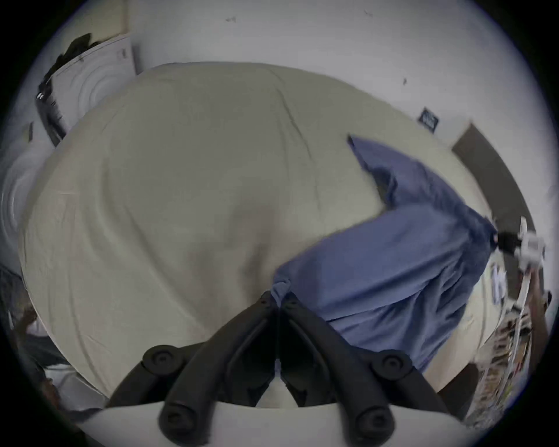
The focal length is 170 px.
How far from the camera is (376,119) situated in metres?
0.411

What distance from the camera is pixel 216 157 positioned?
190 mm

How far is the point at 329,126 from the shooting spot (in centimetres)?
28.4

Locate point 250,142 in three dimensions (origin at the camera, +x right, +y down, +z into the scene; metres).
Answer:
(-0.041, -0.117, 0.214)

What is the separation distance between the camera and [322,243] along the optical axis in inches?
6.55

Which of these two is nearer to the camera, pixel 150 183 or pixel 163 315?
pixel 163 315

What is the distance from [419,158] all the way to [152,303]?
66.7 centimetres

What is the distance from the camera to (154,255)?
12.8cm

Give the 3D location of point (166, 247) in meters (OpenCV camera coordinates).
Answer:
(-0.109, 0.023, 0.135)

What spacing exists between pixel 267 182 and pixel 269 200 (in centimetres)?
2.6

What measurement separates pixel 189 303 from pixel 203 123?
25.7 cm

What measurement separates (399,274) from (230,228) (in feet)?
0.669

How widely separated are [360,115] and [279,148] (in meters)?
0.355

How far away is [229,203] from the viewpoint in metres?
0.167

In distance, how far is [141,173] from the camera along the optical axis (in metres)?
0.160

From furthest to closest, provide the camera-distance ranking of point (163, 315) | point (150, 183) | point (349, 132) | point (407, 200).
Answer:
point (349, 132), point (407, 200), point (150, 183), point (163, 315)

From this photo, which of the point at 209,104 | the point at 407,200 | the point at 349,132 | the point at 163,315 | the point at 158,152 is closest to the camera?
the point at 163,315

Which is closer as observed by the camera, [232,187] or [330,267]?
[330,267]

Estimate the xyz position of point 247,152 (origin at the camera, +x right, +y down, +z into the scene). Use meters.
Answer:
(-0.043, -0.094, 0.203)

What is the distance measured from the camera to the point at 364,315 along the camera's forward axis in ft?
0.473

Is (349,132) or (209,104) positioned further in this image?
(349,132)

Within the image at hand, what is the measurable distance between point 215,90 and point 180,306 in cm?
43.3

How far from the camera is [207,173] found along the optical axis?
178 mm
